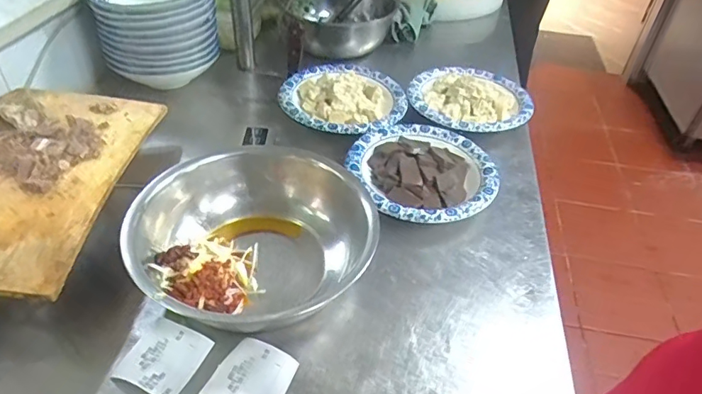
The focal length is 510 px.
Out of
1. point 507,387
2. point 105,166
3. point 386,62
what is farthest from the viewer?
point 386,62

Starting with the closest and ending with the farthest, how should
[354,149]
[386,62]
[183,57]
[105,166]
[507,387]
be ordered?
[507,387], [105,166], [354,149], [183,57], [386,62]

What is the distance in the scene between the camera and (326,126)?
79.9cm

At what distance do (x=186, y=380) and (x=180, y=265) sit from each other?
0.14 m

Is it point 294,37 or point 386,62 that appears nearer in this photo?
point 294,37

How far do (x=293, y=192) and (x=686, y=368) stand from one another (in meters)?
0.48

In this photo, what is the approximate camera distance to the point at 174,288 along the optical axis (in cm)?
56.3

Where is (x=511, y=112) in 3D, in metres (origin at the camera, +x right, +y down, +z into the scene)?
(0.281, -0.148, 0.887)

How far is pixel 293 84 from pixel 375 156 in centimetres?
24.2

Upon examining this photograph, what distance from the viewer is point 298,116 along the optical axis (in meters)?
0.82

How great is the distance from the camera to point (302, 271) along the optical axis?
61.8 centimetres

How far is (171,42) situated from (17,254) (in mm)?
453

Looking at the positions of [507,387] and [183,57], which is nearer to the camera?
[507,387]

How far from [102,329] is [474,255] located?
1.476 ft

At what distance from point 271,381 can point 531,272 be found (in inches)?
13.82

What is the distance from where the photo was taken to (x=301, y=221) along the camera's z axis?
67.8 centimetres

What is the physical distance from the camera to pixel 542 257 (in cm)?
66.5

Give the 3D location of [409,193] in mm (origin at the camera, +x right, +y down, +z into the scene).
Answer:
(81, -5, 706)

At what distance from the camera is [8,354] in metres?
0.53

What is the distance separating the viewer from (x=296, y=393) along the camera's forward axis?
19.89 inches

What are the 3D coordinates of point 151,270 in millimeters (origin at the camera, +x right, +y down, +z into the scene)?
(-223, 82, 567)

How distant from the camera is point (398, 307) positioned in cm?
59.4

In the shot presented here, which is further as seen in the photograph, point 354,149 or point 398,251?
point 354,149
